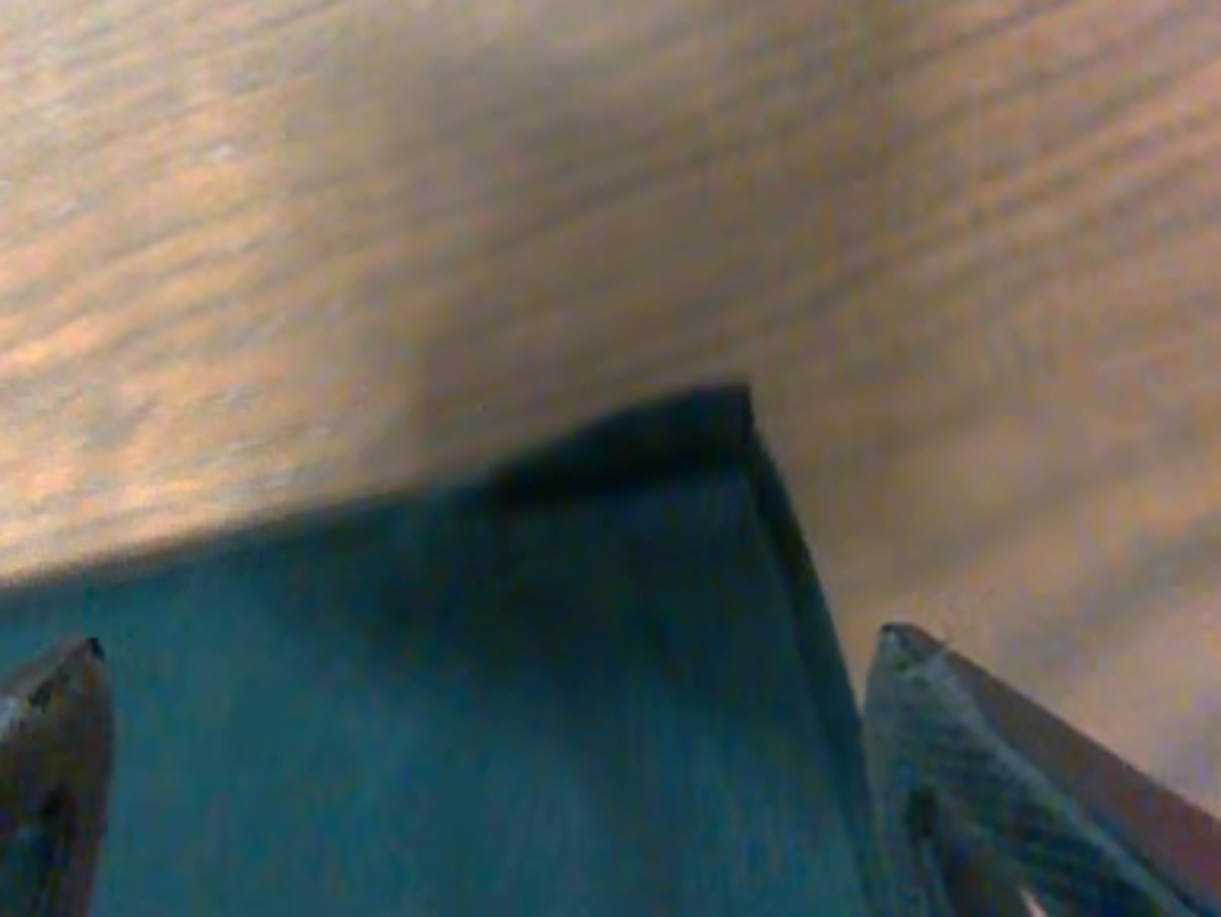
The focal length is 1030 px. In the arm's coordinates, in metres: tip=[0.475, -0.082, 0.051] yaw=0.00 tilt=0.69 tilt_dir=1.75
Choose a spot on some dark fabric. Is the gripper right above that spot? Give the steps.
Dark fabric: pixel (483, 705)
Where the gripper would land: (538, 675)
Gap right in the picture ≈ -0.008 m
Gap up in the picture ≈ -0.005 m
Picture right, in the arm's axes = (cos(yaw), sin(yaw)) = (cos(0.00), sin(0.00)) = (1.000, 0.000)
Picture up, in the arm's axes = (-sin(yaw), cos(yaw)) = (0.000, 1.000)
Move = gap right × picture right + gap up × picture up = -0.008 × (1.000, 0.000) + (-0.005) × (0.000, 1.000) = (-0.008, -0.005) m
Goal = tip + move = (0.475, -0.082) + (-0.008, -0.005) = (0.467, -0.087) m
Distance to move = √((-0.008)² + (-0.005)²) = 0.009 m
Lined up (within 0.02 m)? 0.009 < 0.02, so yes
